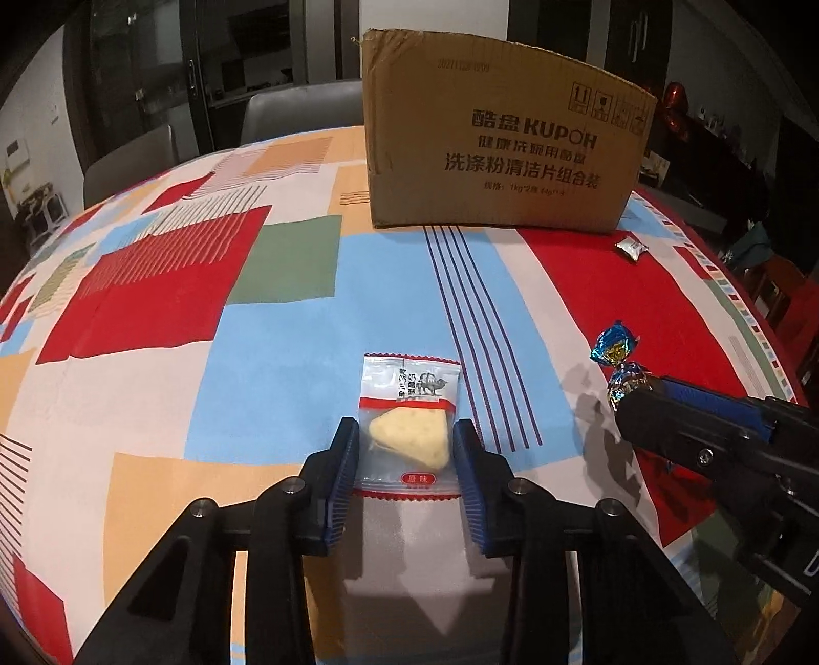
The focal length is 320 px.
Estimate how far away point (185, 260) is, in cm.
21.6
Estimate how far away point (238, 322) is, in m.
0.167
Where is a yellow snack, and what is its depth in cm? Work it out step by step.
Pixel: (410, 433)
Edge pixels: (370, 435), (447, 439)
Span in pixels = sqrt((447 - 370)**2 + (439 - 435)**2) = 77 px
Real span ~ 3.0 cm
Distance from the camera = focal length * real span / span in pixels = 320 * 3.0 / 77 = 12.5 cm
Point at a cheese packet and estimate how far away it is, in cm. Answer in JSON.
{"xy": [408, 393], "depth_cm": 13.0}
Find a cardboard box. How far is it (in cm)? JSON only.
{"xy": [481, 130], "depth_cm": 16.9}
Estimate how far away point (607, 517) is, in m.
0.060
